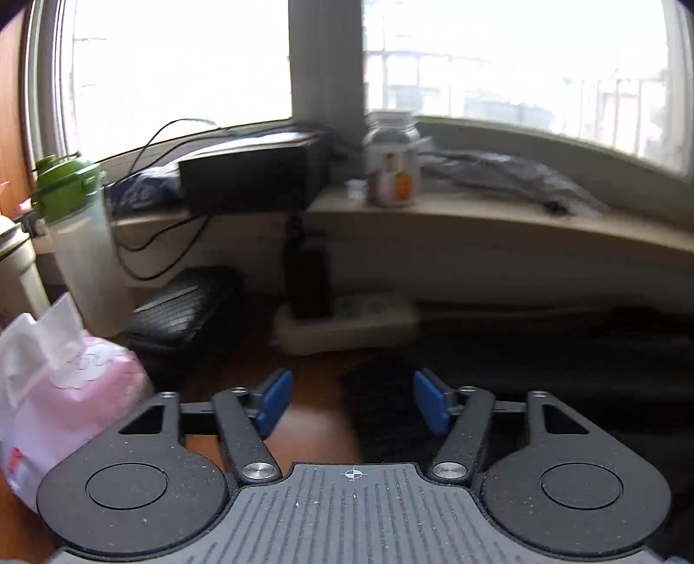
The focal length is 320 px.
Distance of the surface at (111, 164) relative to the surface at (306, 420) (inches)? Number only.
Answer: 23.1
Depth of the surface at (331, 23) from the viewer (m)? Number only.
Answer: 0.293
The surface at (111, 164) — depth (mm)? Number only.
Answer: 452
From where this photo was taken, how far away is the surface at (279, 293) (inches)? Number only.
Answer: 14.2
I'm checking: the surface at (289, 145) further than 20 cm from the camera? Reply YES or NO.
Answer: YES.
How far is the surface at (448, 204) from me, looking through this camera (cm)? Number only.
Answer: 28.5
